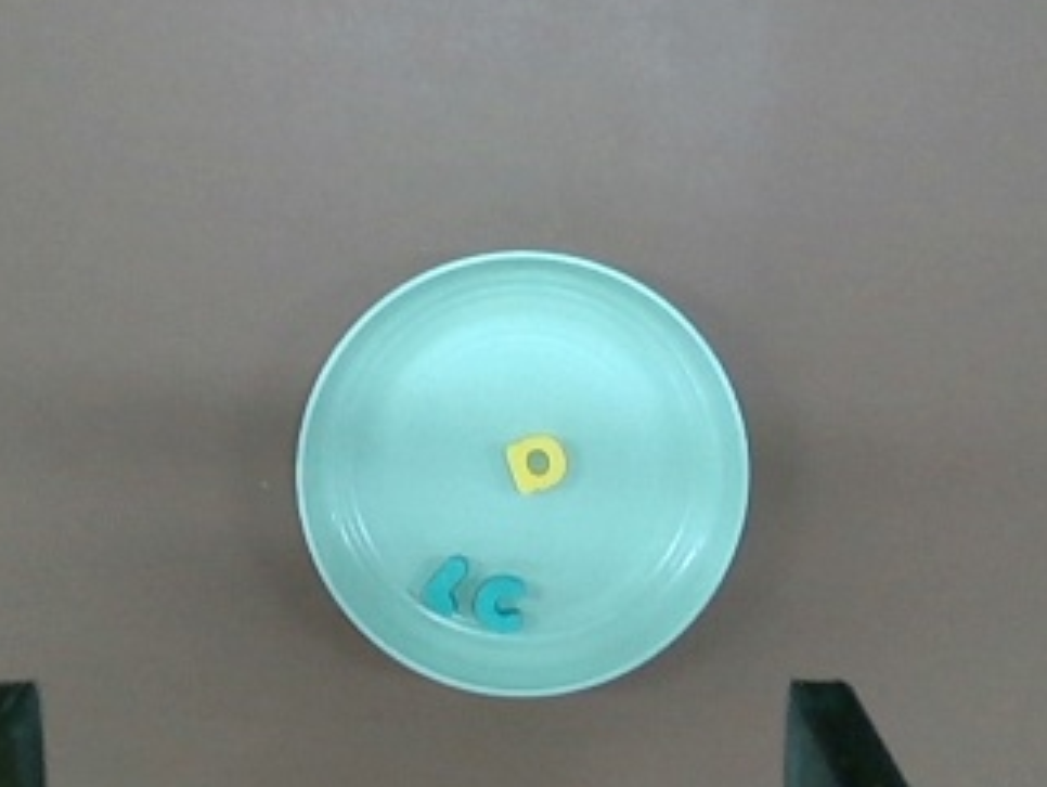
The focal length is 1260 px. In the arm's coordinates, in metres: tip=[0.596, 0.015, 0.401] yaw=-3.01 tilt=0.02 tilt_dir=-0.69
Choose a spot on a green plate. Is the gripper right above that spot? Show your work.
Green plate: at (499, 349)
Spot straight below the gripper: (487, 305)
Offset right in the picture ≈ 0.004 m
Offset up in the picture ≈ -0.020 m
Picture right, in the arm's axes = (cos(yaw), sin(yaw)) = (cos(-3.01), sin(-3.01)) = (-0.991, -0.131)
Picture up, in the arm's axes = (-sin(yaw), cos(yaw)) = (0.131, -0.991)
Move = offset right × picture right + offset up × picture up = 0.004 × (-0.991, -0.131) + (-0.020) × (0.131, -0.991) = (-0.007, 0.019) m
Goal = tip + move = (0.596, 0.015) + (-0.007, 0.019) = (0.589, 0.034) m
Distance to move = √((-0.007)² + 0.019²) = 0.02025 m
Lined up (within 0.02 m)? 0.02025 ≥ 0.02, so no
